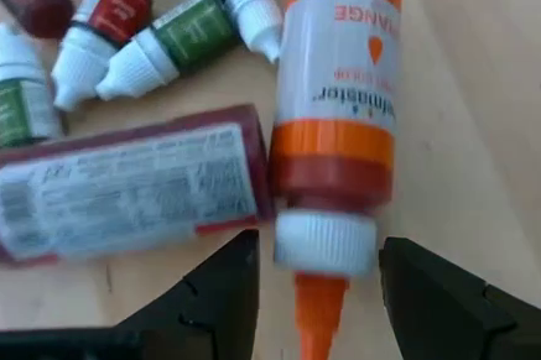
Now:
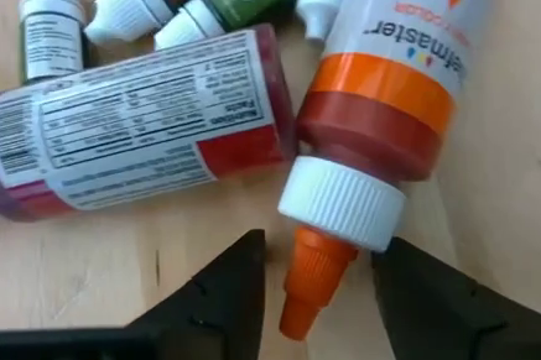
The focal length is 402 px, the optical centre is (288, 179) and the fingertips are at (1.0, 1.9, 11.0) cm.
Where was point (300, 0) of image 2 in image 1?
[245, 34]
